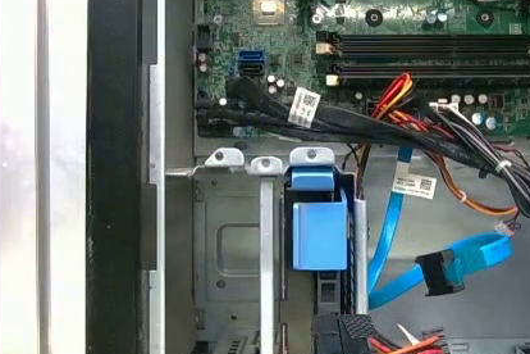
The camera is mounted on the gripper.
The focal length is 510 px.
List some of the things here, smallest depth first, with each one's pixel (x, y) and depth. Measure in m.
1. blue plastic latch: [443, 272]; 0.169 m
2. blue plastic latch: [310, 178]; 0.194 m
3. blue plastic latch: [319, 230]; 0.199 m

